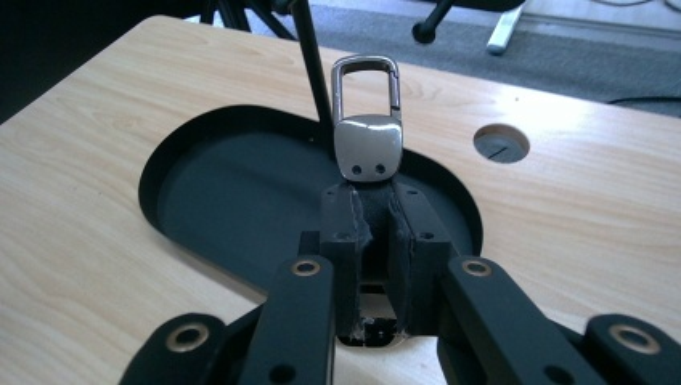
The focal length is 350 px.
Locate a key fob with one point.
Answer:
(367,140)

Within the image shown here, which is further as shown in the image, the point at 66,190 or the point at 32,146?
the point at 32,146

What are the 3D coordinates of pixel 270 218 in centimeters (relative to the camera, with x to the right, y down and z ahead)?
(-6.0, 2.3, 30.3)

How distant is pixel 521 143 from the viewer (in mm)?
330

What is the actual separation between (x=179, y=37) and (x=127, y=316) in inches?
15.66

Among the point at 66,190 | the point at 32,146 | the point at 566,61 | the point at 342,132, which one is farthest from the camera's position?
the point at 566,61

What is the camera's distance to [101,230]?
12.51 inches

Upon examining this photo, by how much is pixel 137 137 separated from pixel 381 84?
27.7 centimetres

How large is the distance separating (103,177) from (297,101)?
0.709ft

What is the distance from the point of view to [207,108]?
15.76 inches

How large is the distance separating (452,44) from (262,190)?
59.80 inches

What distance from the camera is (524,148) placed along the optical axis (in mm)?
324

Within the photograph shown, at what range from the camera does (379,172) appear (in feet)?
0.392

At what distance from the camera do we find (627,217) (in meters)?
0.270

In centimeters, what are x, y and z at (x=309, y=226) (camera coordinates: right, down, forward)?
(-2.6, 2.9, 29.5)

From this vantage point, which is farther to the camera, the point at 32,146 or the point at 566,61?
the point at 566,61

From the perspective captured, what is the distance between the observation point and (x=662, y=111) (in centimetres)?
121.2

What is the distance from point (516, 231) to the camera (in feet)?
0.895
